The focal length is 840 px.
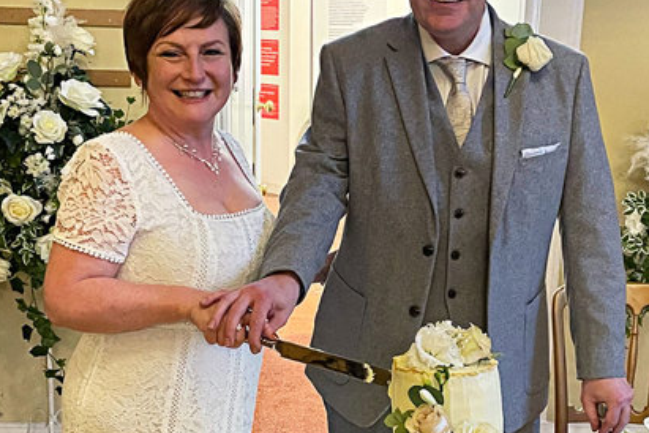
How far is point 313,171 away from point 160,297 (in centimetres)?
41

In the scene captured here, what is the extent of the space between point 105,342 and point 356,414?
506mm

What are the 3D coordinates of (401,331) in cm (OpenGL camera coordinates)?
(14, -21, -157)

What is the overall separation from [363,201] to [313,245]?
153mm

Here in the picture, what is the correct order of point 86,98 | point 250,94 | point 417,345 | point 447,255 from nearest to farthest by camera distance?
point 417,345, point 447,255, point 86,98, point 250,94

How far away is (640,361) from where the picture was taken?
3017mm

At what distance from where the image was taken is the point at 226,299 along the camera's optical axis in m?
1.26

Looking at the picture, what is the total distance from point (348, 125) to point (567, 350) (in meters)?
1.73

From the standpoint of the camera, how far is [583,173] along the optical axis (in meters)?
1.53

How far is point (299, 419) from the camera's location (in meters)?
3.51

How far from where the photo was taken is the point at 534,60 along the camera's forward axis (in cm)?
150

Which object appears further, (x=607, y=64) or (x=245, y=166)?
(x=607, y=64)

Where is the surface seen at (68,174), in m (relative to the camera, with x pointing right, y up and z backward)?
(-0.43, 0.07, -1.40)

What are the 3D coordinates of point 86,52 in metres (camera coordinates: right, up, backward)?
(-0.75, 0.51, -2.64)

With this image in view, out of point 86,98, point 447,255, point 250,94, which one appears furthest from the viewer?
point 250,94

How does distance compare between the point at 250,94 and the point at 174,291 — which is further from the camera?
the point at 250,94

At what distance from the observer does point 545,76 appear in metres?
1.53

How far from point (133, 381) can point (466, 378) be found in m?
0.60

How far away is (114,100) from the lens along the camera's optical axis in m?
2.74

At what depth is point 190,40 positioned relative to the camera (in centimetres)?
141

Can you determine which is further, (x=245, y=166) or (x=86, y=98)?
(x=86, y=98)

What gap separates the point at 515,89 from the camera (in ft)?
4.97

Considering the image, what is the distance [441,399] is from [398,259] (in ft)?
1.75
